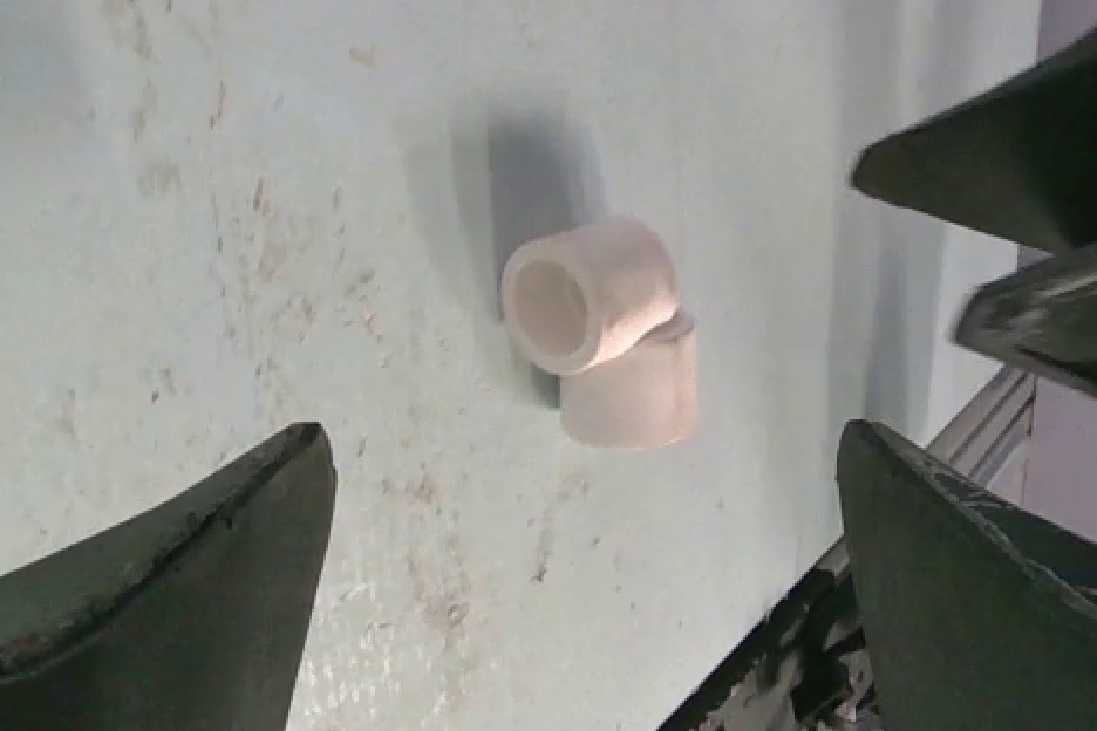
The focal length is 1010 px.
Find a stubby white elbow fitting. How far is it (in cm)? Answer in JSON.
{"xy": [589, 279], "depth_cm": 23.5}
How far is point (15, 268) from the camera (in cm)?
15.9
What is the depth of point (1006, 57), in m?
0.591
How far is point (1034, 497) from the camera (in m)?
0.815
